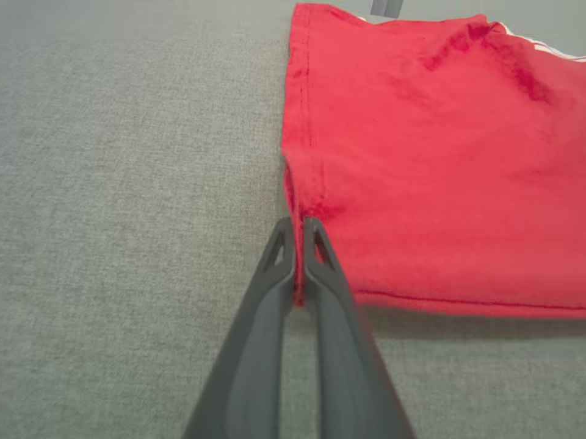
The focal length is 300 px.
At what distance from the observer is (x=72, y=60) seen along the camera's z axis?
19.9cm

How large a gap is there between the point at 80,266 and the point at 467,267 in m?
0.167

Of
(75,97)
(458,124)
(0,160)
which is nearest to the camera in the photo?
(0,160)

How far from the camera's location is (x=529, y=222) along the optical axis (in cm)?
15.7

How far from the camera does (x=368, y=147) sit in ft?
0.588

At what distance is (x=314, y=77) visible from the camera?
21.3 cm

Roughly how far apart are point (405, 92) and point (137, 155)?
186mm

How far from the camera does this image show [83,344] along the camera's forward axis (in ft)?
0.355

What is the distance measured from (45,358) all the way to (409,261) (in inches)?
5.78

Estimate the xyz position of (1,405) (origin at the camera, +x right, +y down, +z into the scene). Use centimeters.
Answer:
(-10.0, 6.4, 9.6)

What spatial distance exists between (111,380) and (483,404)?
0.139 meters

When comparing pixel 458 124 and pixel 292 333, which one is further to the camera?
pixel 458 124

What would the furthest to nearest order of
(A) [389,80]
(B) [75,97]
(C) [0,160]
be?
(A) [389,80] > (B) [75,97] > (C) [0,160]

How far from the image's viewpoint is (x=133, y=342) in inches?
4.36

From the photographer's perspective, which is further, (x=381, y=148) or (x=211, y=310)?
(x=381, y=148)

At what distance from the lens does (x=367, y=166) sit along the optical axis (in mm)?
167

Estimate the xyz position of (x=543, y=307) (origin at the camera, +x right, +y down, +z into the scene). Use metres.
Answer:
(0.115, 0.041, 0.136)

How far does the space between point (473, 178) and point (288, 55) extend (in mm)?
164

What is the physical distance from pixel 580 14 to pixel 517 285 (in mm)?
898

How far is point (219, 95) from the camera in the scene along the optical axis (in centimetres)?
19.0

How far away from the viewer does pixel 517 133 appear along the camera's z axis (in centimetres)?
19.9

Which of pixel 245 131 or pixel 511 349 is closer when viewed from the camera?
pixel 511 349

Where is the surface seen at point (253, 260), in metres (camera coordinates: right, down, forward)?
(-0.017, 0.018, 0.132)
